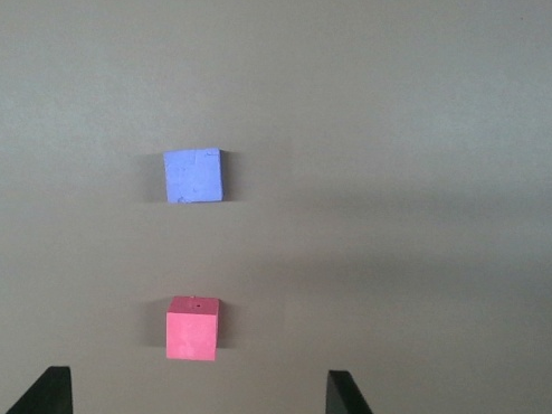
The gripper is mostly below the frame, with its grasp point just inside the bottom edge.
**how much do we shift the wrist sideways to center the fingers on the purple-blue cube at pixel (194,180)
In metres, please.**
My estimate is 0.026 m to the left.

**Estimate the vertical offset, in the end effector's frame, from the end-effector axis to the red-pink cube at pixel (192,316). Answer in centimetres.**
Move the gripper 7.0 cm down.

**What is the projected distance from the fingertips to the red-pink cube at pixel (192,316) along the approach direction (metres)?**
Approx. 0.349 m.

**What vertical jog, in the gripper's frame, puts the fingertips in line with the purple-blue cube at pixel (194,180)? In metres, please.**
The gripper should go 0.090 m up.

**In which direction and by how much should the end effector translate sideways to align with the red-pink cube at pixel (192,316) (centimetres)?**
Probably 3.1 cm to the left.

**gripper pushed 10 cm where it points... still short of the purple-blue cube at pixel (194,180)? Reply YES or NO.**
YES.

